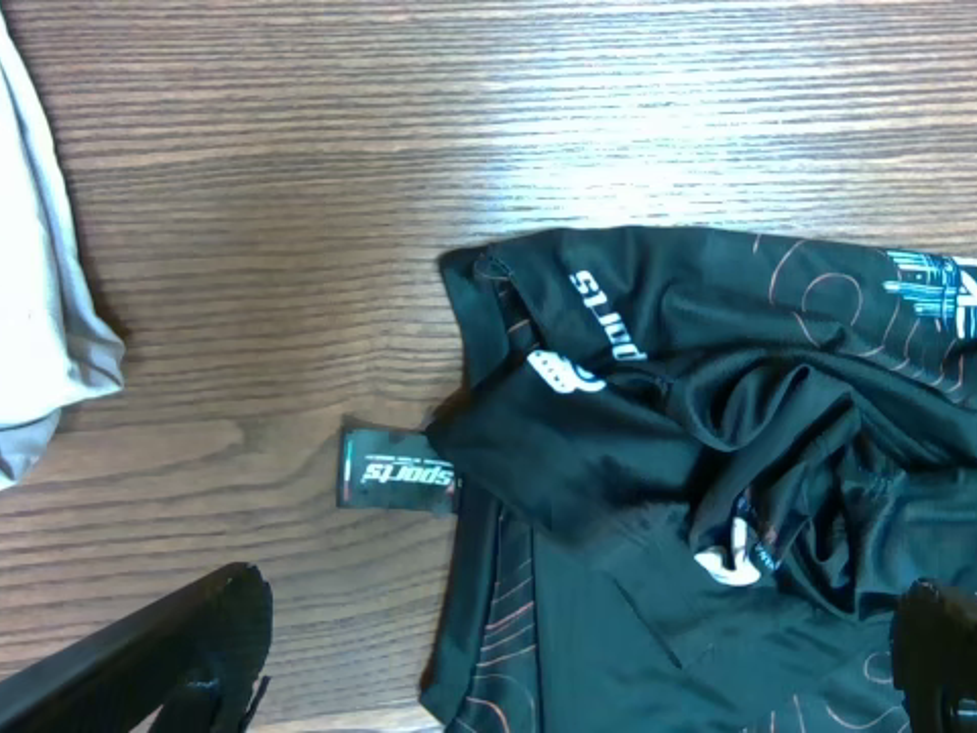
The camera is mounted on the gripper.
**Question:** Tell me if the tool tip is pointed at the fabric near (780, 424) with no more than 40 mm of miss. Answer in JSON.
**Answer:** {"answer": false}

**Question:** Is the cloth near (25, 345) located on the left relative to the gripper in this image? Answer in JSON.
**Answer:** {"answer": true}

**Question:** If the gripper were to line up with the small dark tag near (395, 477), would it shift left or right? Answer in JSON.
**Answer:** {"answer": "left"}

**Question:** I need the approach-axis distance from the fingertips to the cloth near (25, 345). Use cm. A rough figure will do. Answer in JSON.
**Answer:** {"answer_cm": 10}

